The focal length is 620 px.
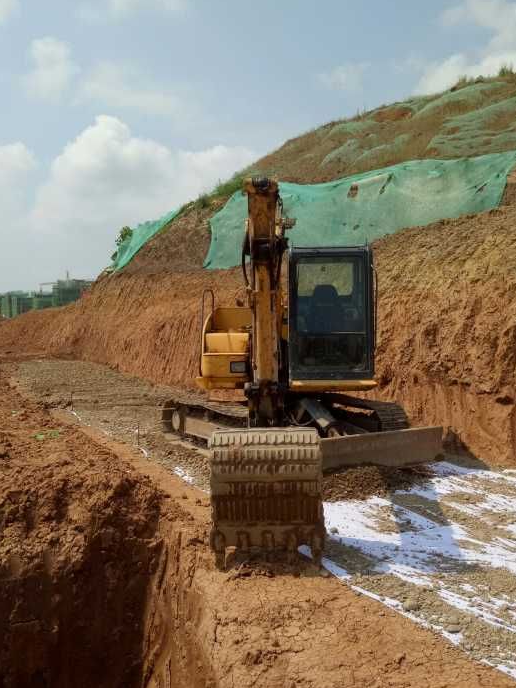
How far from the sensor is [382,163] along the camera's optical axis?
69.4ft

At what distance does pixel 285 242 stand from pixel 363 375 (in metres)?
1.83

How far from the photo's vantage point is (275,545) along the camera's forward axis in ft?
15.2

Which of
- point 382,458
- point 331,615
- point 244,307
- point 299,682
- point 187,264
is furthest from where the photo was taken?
point 187,264

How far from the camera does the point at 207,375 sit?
7808mm

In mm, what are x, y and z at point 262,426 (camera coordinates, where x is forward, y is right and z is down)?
(7121, 52, 952)

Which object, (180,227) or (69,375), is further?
(180,227)

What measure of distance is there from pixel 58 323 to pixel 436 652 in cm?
2817

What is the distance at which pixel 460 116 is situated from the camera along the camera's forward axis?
22.5m

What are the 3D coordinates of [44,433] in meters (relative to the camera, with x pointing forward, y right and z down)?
(8.37, -2.88, 1.21)

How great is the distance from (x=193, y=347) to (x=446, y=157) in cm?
884

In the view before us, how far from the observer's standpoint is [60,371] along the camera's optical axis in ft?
62.9

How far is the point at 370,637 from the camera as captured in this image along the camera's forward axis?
11.8ft

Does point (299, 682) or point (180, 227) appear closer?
point (299, 682)

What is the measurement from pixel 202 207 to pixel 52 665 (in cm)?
2044

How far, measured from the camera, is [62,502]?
547 centimetres

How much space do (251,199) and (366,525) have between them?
335 cm

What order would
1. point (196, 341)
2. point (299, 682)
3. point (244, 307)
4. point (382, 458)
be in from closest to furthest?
point (299, 682), point (382, 458), point (244, 307), point (196, 341)

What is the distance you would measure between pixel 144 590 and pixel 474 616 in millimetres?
2773

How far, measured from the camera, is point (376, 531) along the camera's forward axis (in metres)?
5.43

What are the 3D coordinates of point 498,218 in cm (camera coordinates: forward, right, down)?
(1104, 428, -223)

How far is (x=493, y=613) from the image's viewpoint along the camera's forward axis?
3.92m

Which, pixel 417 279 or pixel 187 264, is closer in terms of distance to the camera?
pixel 417 279
